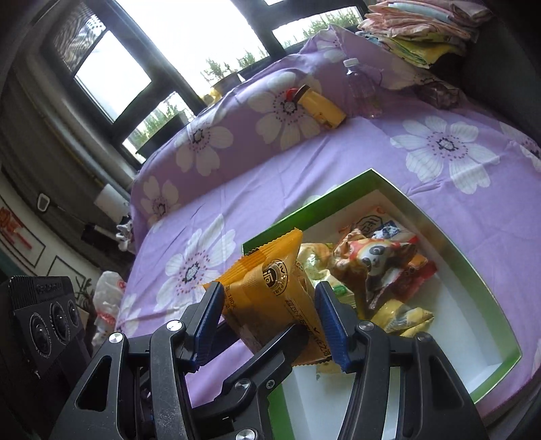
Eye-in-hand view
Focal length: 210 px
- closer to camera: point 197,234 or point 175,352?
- Point 175,352.
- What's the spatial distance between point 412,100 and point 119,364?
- Somewhere around 68.9 centimeters.
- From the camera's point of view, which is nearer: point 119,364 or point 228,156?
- Point 119,364 is closer.
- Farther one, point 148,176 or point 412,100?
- I'd go with point 148,176.
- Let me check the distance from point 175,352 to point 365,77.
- Around 58.8 centimeters.
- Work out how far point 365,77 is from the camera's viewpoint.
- Around 36.8 centimeters.
